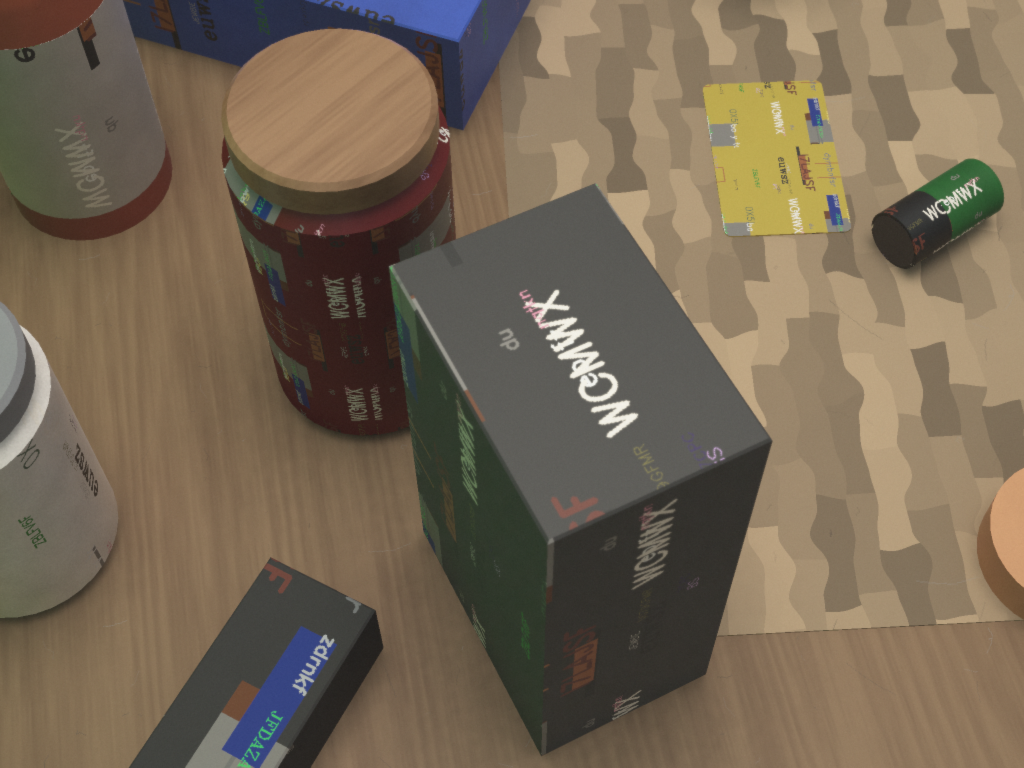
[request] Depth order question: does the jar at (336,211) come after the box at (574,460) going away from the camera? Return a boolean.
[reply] true
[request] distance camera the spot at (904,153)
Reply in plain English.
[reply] The camera is 25.8 in from the spot at (904,153).
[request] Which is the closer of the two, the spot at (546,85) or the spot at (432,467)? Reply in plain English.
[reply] The spot at (432,467), I think.
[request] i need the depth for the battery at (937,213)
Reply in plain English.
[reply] Close to 23.9 in.
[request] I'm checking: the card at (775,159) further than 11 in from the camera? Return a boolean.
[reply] true
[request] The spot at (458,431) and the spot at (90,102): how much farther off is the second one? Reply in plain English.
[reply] Roughly 6.0 in farther from the camera.
